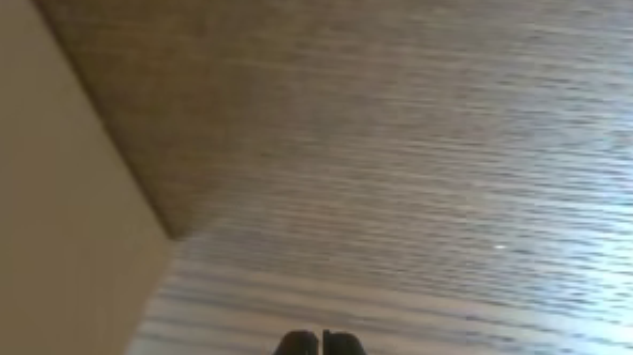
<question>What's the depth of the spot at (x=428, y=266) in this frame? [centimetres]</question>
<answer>About 19.6 cm.</answer>
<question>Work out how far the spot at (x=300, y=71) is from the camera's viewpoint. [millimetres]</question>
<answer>It's 167 mm away.</answer>
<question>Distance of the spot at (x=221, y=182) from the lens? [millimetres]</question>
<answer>I'd say 190 mm.</answer>
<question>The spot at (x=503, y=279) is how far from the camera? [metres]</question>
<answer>0.195 m, roughly.</answer>
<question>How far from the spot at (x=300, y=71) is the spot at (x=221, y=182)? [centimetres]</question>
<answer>I'd say 4.2 cm.</answer>
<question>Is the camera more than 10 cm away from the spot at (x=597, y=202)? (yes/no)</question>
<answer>yes</answer>
